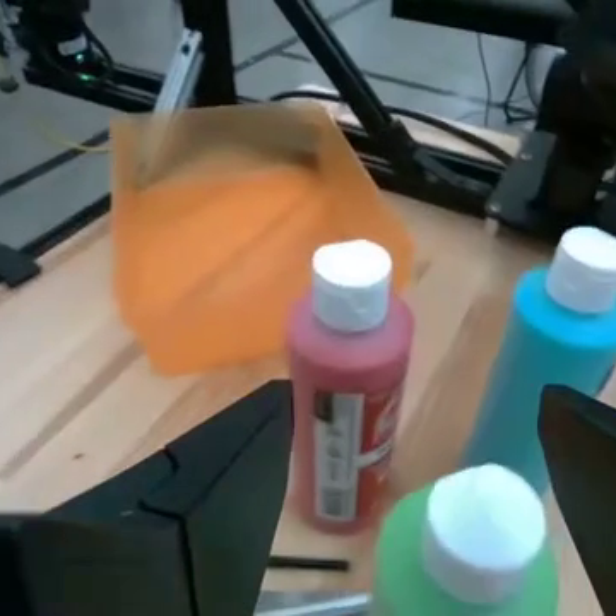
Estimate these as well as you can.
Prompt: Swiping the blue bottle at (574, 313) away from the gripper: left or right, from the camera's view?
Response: Right.

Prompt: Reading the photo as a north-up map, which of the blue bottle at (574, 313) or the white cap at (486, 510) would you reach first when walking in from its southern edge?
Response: The white cap.

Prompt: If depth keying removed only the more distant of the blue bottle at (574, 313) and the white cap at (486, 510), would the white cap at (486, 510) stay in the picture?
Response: Yes.

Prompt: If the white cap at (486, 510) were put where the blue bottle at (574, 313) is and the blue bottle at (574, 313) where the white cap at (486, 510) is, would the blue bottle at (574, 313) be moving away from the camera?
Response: No.

